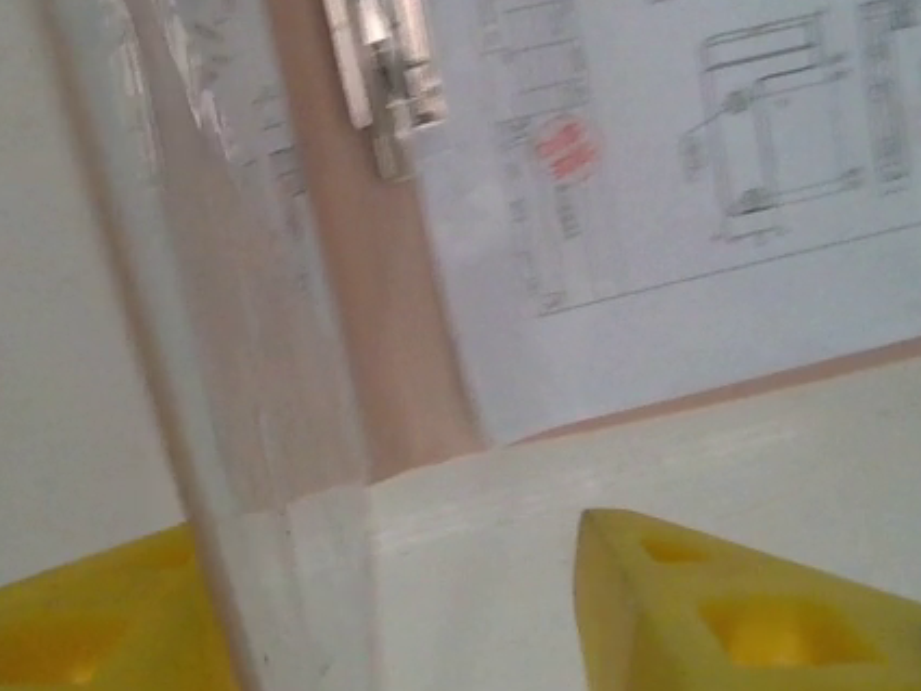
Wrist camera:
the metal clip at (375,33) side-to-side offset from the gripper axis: Left: 1.3 cm
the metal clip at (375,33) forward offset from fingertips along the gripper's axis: 21.6 cm
